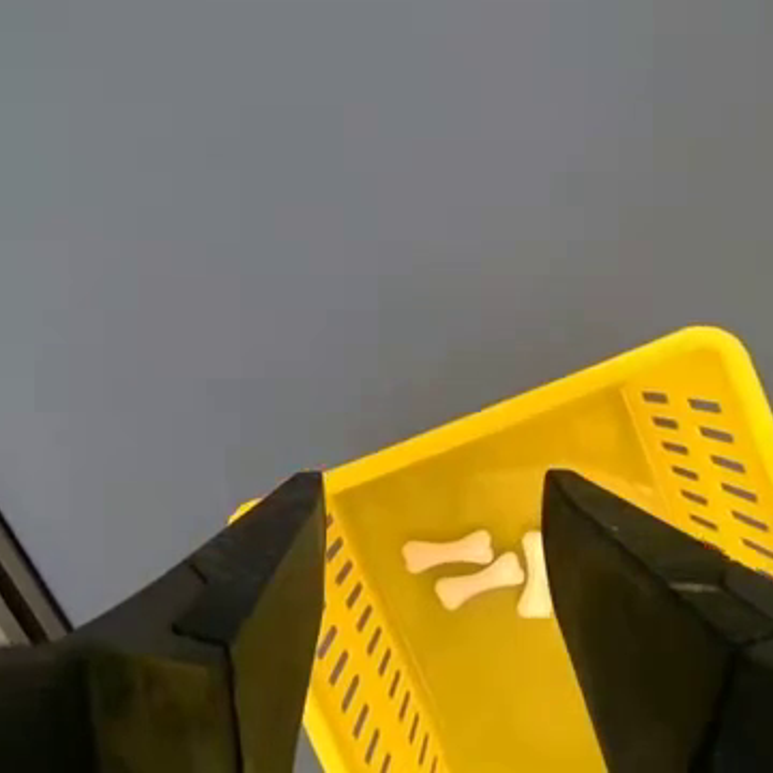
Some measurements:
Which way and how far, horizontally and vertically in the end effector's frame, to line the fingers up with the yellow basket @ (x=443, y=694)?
right: 0.4 in, then down: 4.2 in

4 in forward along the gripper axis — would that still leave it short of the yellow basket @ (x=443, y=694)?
nope

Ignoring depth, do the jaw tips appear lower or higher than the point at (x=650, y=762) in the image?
higher

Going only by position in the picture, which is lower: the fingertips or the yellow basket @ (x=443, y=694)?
the yellow basket @ (x=443, y=694)

